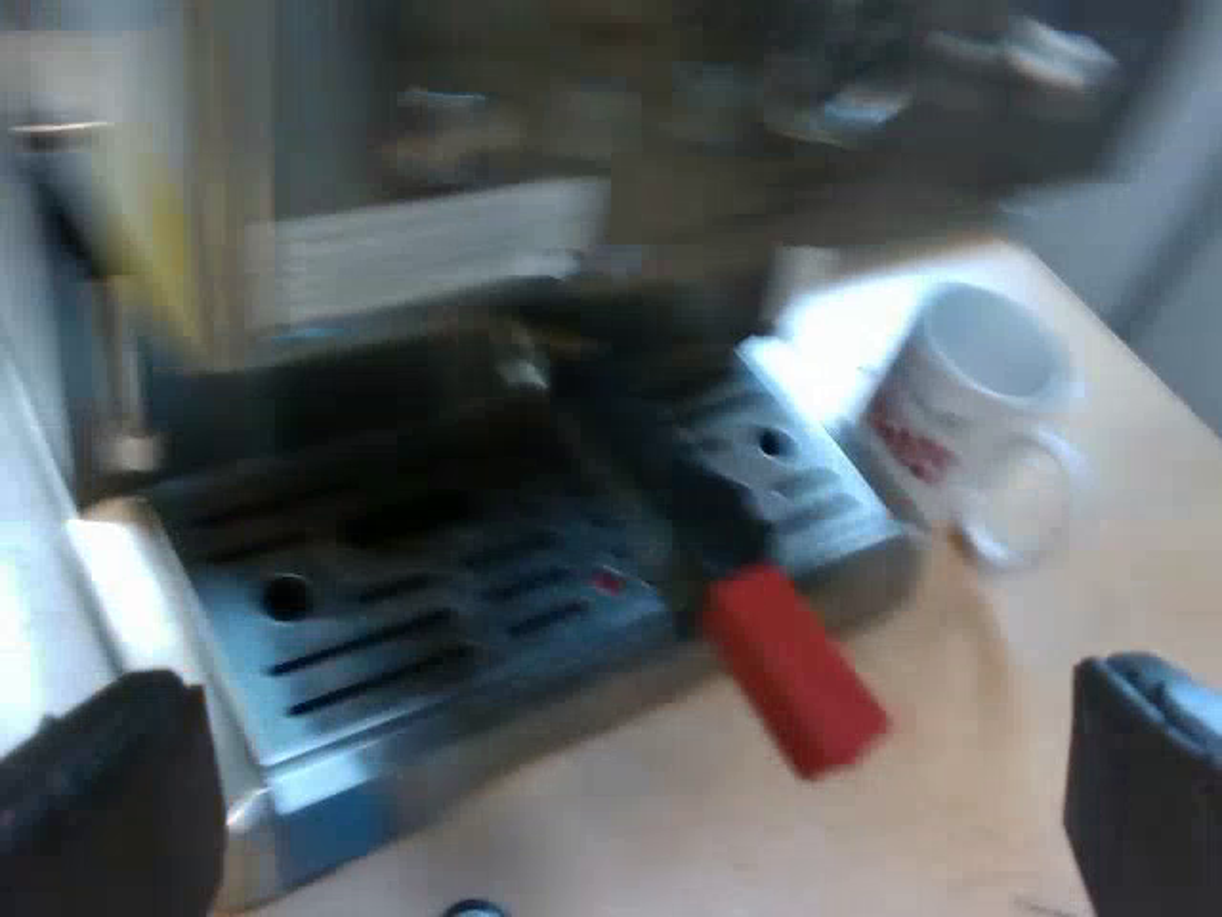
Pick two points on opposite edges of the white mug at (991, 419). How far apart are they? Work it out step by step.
Real size: about 10.5 cm
Endpoints: (937, 520), (1042, 327)
Size in pixels = sqrt((1042 - 937)^2 + (520 - 327)^2) = 220 px
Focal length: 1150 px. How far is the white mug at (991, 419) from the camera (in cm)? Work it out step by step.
Depth = focal length * real size / size in pixels = 1150 * 10.5 / 220 = 54.9 cm
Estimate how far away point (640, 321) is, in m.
0.487
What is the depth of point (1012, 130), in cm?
31.9
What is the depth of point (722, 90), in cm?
24.3
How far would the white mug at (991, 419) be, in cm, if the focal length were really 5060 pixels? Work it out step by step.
Depth = focal length * real size / size in pixels = 5060 * 10.5 / 220 = 241.5 cm
